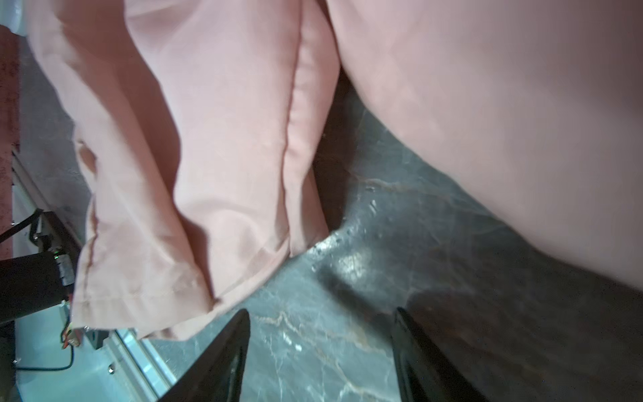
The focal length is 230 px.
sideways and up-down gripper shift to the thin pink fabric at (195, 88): 2 inches to the left, then 3 inches up.
